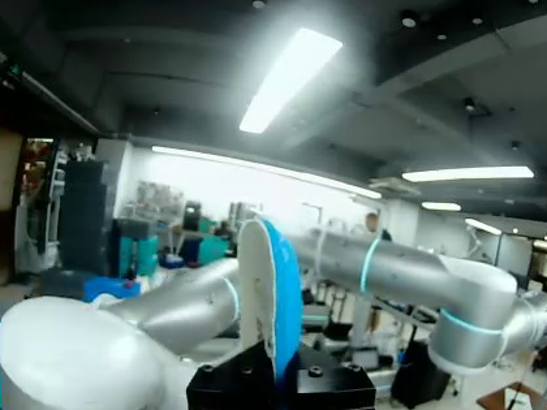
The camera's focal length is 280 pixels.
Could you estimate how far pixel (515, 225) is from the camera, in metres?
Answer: 4.06 m
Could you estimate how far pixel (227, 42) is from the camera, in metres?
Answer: 2.26 m
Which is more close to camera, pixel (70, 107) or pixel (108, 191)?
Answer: pixel (108, 191)
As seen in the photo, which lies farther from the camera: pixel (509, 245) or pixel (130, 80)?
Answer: pixel (509, 245)
